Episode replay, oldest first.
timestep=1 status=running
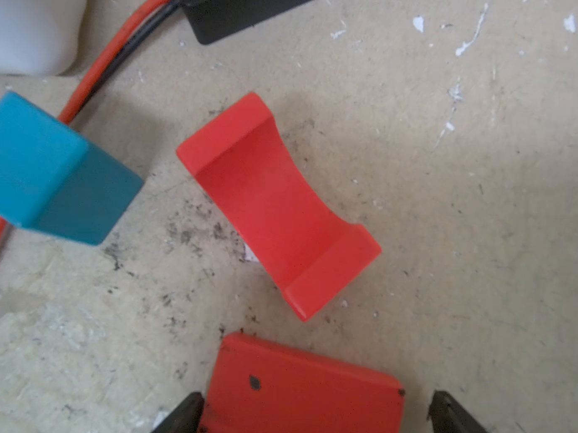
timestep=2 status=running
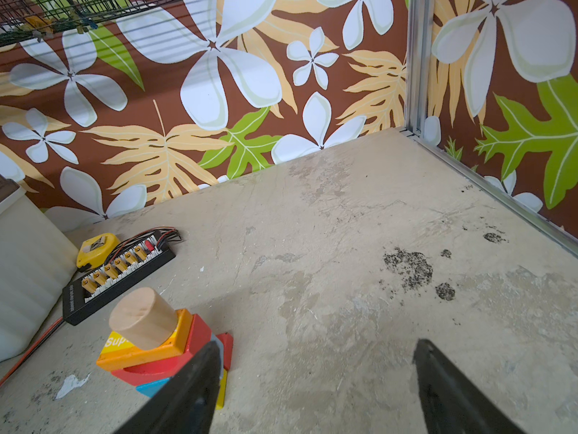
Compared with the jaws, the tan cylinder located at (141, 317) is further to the left in the image.
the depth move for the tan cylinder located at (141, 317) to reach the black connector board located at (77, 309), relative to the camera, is farther
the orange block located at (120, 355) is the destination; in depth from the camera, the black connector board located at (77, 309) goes closer
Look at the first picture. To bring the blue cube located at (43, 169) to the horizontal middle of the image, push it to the right.
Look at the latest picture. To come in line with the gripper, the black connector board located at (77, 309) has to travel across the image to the right.
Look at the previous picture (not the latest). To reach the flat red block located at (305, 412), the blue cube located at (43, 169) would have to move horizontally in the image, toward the right.
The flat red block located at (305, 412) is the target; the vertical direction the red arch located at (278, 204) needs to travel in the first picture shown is down.
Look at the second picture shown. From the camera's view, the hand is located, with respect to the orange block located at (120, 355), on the right.
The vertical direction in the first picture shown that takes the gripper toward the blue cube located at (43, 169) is up.
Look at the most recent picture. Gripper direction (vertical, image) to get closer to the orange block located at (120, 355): down.
